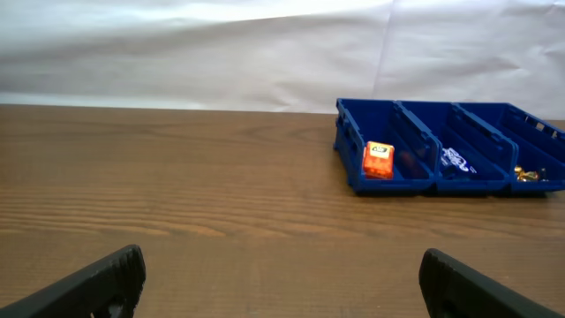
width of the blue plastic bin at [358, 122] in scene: 0.156 metres
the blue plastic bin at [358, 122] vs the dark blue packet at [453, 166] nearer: The dark blue packet
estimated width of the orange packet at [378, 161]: 0.040 metres
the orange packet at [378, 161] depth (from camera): 0.385 metres
